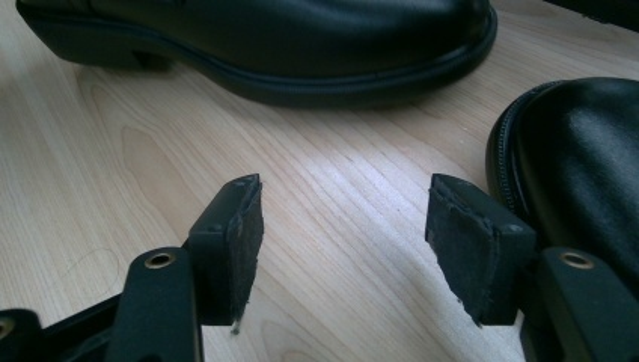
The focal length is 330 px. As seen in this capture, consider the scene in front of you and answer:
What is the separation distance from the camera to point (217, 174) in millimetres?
181

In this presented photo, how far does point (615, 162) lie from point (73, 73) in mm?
328

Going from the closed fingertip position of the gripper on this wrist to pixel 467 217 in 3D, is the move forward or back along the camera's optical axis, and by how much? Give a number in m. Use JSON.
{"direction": "back", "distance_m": 0.036}

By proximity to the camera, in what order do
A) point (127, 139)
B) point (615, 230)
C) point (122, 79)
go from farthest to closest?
point (122, 79)
point (127, 139)
point (615, 230)

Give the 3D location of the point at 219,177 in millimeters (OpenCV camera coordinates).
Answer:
(-54, -2, 180)

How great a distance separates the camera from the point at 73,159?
21.0 cm

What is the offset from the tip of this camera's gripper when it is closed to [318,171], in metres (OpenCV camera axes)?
(-0.009, -0.011, 0.056)

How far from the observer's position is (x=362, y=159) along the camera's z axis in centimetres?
16.7

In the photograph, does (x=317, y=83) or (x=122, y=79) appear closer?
(x=317, y=83)

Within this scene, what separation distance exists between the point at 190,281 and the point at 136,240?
0.435 feet

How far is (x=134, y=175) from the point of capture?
0.634 feet

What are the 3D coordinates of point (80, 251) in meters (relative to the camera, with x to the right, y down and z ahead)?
(-0.130, 0.038, 0.177)

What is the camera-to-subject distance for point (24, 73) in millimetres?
266

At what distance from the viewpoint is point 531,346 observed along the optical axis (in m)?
0.06

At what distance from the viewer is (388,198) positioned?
15.5 cm

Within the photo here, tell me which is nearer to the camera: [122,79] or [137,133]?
[137,133]

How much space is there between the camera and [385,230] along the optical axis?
14.8 cm

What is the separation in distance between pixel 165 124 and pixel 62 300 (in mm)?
111

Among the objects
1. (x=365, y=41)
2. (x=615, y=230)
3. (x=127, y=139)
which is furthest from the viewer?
(x=127, y=139)

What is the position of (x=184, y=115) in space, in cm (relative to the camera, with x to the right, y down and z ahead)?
(-8.5, -4.1, 20.7)

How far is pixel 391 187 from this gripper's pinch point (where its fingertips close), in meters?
0.05

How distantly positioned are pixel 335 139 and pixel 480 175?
73 mm

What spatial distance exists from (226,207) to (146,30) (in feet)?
0.52

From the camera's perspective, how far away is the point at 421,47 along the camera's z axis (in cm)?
14.2

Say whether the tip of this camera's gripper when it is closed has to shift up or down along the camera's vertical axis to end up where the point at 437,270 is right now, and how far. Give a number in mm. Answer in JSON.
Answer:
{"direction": "down", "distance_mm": 31}

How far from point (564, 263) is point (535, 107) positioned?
2.87 inches

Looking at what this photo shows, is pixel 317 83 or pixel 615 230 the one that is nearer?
pixel 615 230
